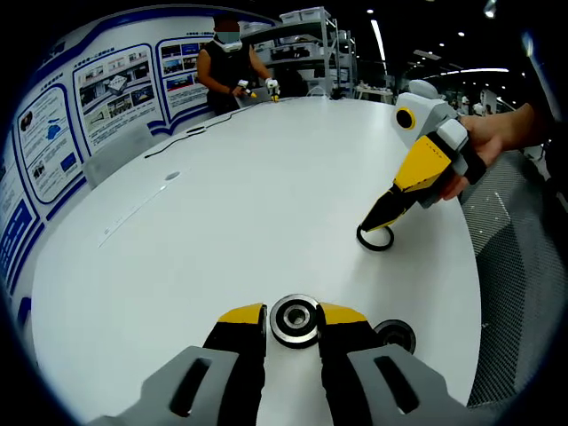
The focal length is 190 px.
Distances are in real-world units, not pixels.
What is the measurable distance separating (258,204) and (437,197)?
22.5 centimetres

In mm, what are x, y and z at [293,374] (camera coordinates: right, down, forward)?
(3, 119, 106)

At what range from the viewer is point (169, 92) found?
4.714ft

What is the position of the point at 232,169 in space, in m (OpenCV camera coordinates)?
(-0.116, -0.100, 0.368)

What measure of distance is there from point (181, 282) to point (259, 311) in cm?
13.5

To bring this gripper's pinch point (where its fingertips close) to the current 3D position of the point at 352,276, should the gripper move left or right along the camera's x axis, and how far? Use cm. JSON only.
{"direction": "right", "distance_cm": 5.8}

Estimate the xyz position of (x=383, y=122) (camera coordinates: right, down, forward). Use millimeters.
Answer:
(387, -391, 628)

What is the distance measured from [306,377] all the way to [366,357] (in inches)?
3.45

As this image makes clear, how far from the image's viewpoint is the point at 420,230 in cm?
20.0

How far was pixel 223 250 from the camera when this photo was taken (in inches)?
8.14

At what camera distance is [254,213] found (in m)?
0.253

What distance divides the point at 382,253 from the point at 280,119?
2.247 ft

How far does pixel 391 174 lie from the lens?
0.305 m

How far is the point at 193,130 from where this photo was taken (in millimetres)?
766

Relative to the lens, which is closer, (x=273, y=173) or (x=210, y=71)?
(x=273, y=173)

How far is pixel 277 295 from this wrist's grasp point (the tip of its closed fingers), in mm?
50

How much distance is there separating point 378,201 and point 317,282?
0.307 ft

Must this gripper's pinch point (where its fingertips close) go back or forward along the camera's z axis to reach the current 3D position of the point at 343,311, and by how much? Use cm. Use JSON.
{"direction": "back", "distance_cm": 2.5}

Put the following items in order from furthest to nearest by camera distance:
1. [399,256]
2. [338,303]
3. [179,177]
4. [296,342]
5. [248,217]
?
[179,177] → [248,217] → [399,256] → [338,303] → [296,342]

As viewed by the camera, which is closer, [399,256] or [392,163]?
[399,256]

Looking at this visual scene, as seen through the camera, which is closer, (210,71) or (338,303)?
(338,303)

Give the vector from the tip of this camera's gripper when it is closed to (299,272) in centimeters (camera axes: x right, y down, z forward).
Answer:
(0.6, -0.5, 6.3)

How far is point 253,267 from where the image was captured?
7.37 inches

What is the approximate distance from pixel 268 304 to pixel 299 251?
67mm

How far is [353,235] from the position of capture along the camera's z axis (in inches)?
8.17

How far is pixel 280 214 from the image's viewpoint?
247 mm

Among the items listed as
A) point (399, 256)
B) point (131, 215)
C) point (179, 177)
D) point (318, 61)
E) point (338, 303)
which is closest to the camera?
point (338, 303)
